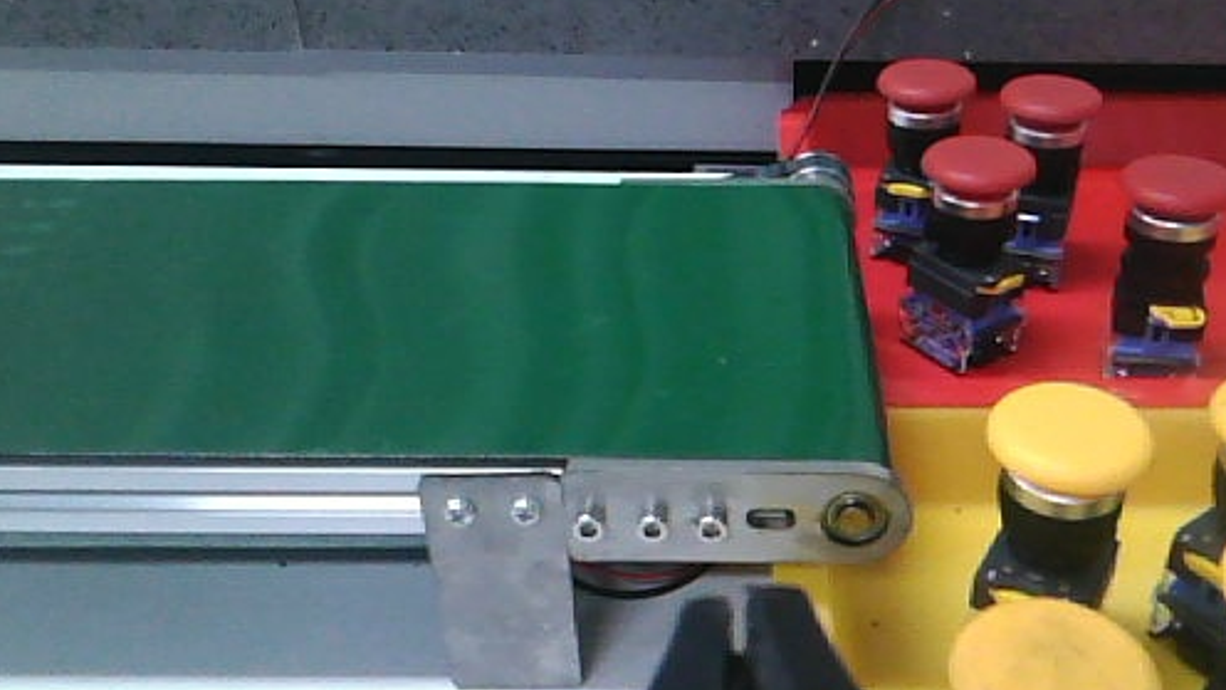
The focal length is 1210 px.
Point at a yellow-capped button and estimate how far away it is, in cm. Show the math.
Location: (1051, 681)
Edge pixels: (952, 683), (1158, 683)
Size in pixels = 1158 - 952 = 206 px
Real size ≈ 3.7 cm
Depth = focal length * real size / size in pixels = 1210 * 3.7 / 206 = 21.7 cm
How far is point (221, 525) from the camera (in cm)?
28.8
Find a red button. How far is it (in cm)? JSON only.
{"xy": [1172, 186], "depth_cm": 39.2}
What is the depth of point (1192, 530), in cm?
31.1
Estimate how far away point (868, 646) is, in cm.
32.8
